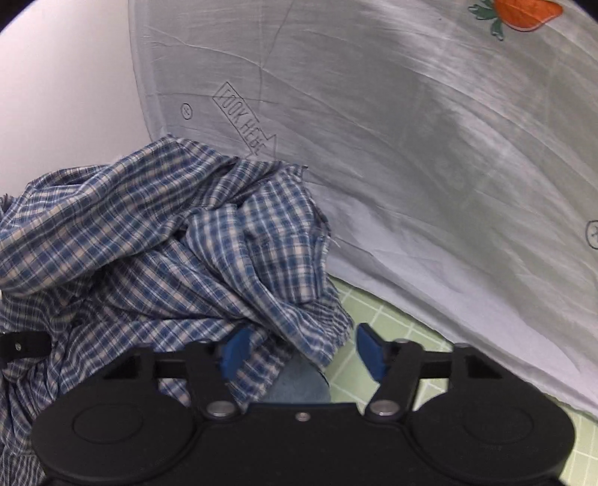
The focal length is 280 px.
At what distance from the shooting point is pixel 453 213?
0.229 m

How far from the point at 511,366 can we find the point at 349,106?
314mm

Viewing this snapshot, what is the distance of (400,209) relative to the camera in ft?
0.890

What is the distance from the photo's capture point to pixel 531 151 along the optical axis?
0.147 meters

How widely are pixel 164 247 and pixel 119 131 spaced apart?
30.5cm

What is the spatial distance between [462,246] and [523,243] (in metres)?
0.063

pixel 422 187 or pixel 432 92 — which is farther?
pixel 422 187

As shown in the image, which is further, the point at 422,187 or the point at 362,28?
the point at 422,187

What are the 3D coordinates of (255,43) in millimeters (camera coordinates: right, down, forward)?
(-57, -248, 246)

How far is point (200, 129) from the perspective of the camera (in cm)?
39.3

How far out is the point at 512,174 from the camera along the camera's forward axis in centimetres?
16.8

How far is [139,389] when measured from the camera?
0.183ft

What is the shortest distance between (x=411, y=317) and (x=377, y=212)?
0.387 feet

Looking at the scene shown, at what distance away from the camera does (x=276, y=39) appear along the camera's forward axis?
228 mm

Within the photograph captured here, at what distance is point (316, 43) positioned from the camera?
0.207 meters

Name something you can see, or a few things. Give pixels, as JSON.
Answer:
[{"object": "carrot", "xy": [523, 11]}]

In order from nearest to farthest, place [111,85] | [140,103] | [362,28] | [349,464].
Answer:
[349,464] → [362,28] → [111,85] → [140,103]

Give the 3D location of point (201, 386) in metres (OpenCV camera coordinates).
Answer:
(-0.027, 0.033, 0.064)
